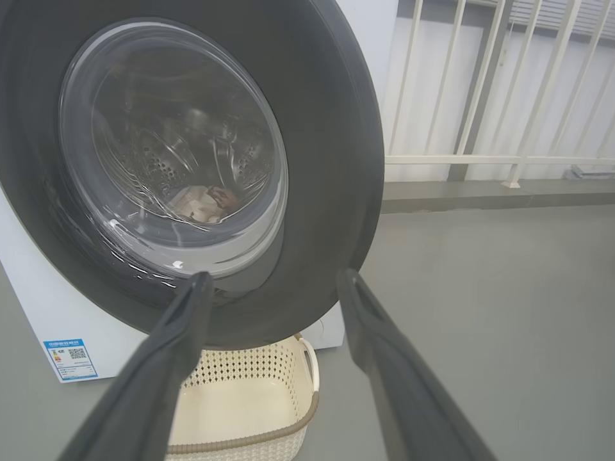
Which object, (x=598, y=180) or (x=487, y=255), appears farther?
(x=598, y=180)

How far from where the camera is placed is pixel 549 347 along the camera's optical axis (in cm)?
74.8

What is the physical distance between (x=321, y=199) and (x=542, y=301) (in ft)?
3.011

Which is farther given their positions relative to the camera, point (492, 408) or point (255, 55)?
point (492, 408)

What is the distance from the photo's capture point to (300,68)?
243 millimetres

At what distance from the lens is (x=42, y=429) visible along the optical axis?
0.486m

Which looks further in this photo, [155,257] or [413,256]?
[413,256]

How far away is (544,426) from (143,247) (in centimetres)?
75.4

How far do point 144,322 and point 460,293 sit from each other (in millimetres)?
829

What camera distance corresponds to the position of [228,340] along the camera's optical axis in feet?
1.218

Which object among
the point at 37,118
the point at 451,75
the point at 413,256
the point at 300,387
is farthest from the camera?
the point at 451,75

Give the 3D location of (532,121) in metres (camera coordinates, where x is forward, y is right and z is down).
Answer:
(1.497, 1.059, -0.512)

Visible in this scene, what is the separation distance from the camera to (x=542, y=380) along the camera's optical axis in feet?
2.175

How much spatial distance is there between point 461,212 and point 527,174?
2.002 feet

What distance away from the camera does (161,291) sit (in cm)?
43.4

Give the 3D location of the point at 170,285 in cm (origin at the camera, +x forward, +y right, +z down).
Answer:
(43.4, -19.7, 8.1)

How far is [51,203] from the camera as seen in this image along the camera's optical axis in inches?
14.63

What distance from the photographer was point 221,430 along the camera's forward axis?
52.4 centimetres

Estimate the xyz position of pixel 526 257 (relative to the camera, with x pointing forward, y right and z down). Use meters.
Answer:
(1.128, 0.767, 0.094)

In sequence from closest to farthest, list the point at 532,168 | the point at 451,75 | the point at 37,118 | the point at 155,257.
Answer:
the point at 37,118
the point at 155,257
the point at 451,75
the point at 532,168

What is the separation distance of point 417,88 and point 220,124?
1209mm

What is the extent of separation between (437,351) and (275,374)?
36.7 centimetres

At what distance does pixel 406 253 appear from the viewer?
110.5cm
